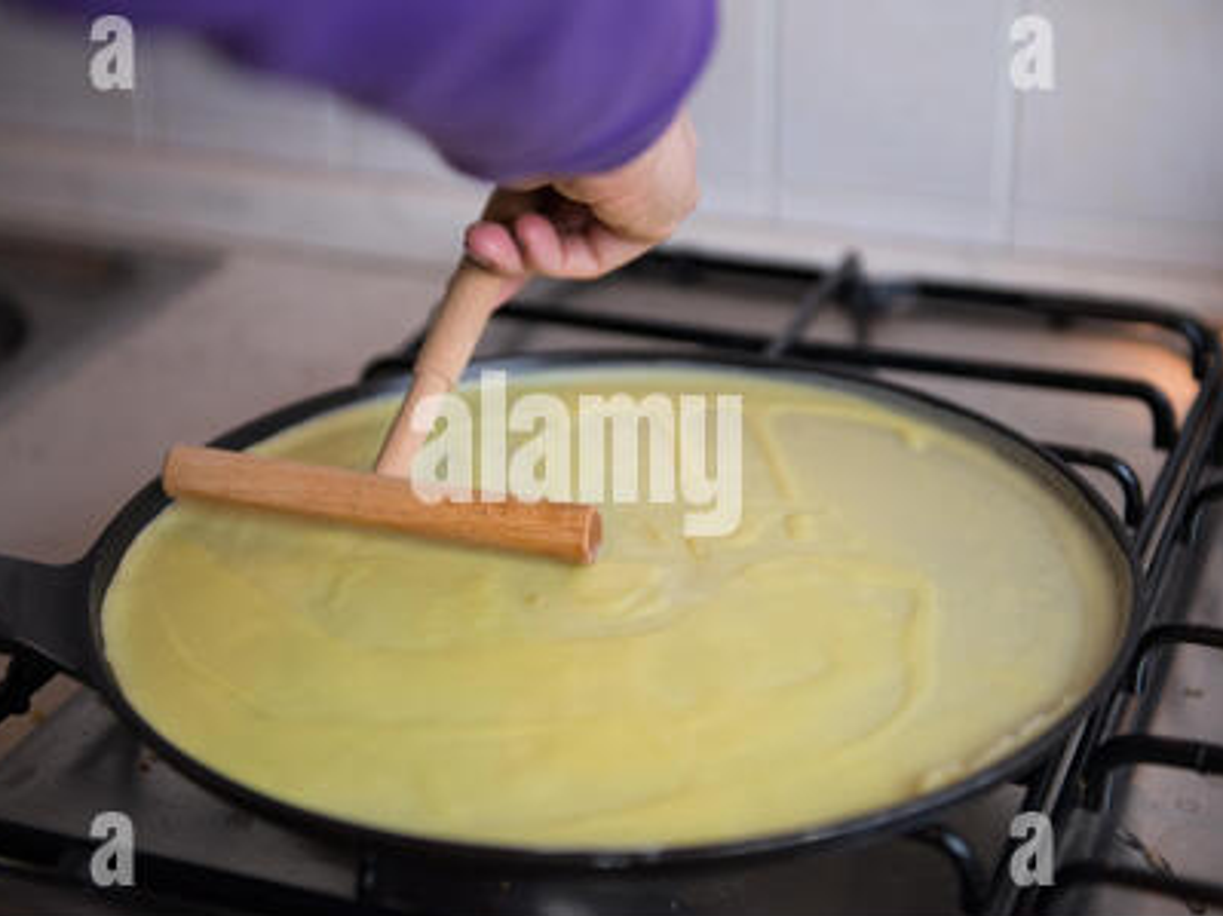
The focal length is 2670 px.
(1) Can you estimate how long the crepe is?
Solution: 11.2 inches
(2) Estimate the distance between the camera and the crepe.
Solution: 29.6 inches
